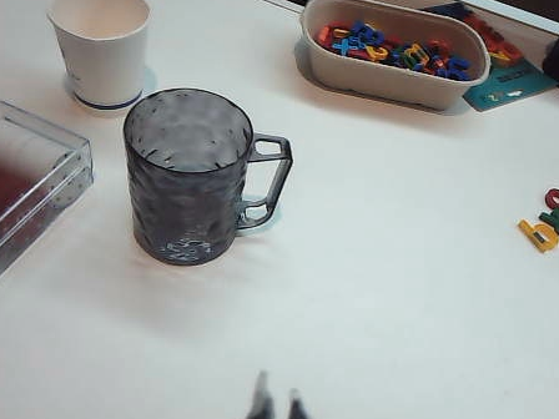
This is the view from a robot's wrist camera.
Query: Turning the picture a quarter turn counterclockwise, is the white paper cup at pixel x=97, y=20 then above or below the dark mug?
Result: below
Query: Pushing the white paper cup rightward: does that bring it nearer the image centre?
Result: yes
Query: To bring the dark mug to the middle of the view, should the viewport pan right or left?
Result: left
